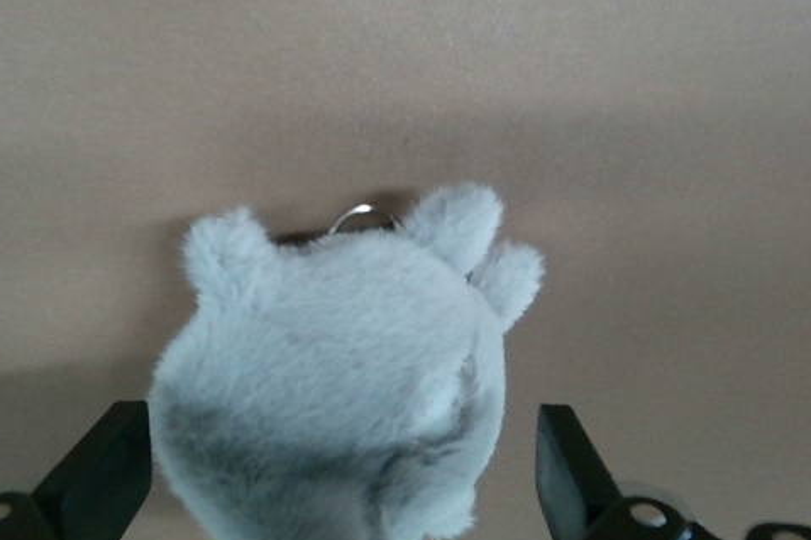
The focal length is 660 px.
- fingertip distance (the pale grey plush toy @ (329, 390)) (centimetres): 2.9
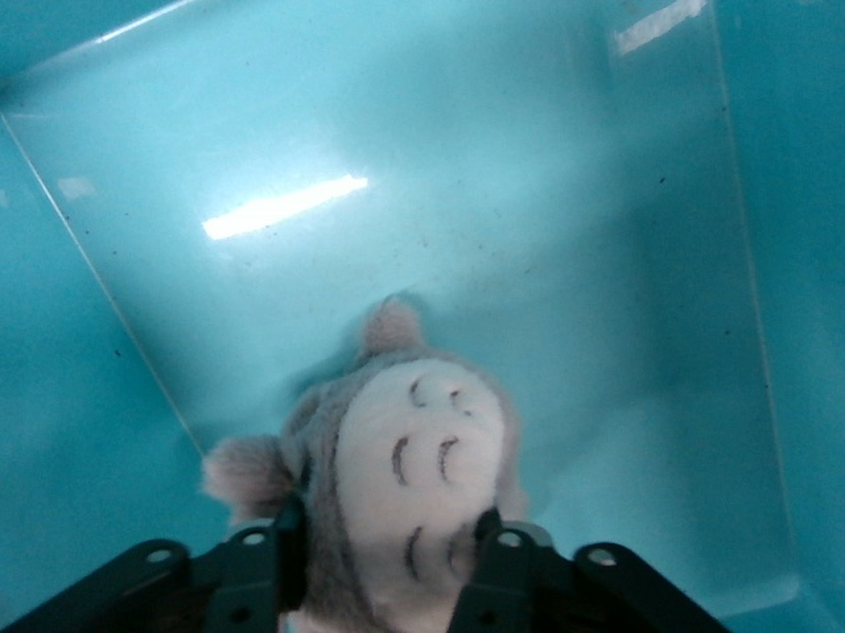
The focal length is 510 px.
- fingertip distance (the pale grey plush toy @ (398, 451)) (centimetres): 4.4
